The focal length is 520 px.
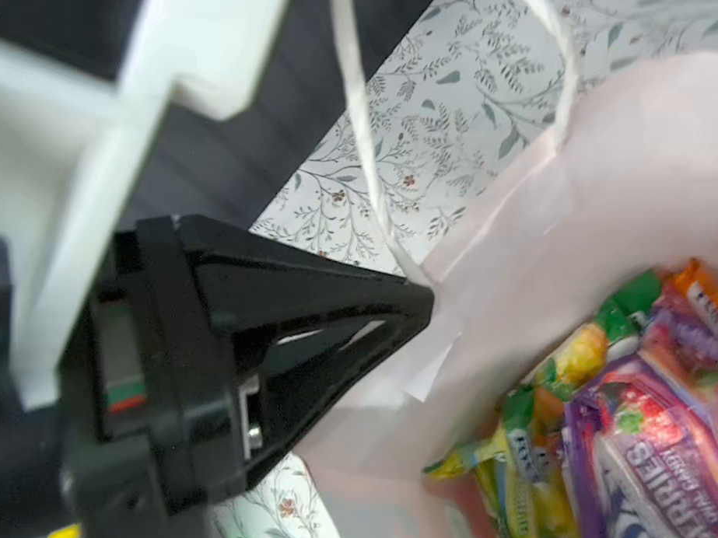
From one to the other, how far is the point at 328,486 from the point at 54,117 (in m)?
0.138

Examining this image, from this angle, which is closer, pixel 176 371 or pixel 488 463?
pixel 176 371

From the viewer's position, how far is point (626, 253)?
0.811ft

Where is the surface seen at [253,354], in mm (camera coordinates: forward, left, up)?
(138, 25, -20)

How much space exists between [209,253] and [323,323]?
0.034 meters

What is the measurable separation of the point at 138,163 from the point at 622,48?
0.539 meters

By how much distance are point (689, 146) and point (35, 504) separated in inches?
8.88

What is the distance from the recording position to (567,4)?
0.562m

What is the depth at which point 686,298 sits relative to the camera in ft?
0.876

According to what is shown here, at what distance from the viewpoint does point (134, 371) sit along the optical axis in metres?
0.112

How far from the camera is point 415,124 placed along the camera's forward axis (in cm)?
60.7

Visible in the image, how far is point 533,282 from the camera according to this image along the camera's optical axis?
0.725 feet

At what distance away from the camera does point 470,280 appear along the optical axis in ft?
0.631

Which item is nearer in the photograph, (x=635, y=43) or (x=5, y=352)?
(x=5, y=352)

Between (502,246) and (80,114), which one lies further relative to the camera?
(502,246)

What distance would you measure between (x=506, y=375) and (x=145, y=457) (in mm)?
203

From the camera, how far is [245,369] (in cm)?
13.6

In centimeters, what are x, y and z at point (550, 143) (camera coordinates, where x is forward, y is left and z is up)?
(17.6, -6.8, 4.1)

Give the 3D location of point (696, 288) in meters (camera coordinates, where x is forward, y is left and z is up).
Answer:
(0.269, -0.191, -0.010)

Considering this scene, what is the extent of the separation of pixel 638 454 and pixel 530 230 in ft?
0.402

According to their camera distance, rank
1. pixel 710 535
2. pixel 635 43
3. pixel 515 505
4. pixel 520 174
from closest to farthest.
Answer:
pixel 520 174 < pixel 710 535 < pixel 515 505 < pixel 635 43

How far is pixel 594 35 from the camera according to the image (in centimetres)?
52.5

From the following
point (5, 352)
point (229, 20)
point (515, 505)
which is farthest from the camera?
point (515, 505)
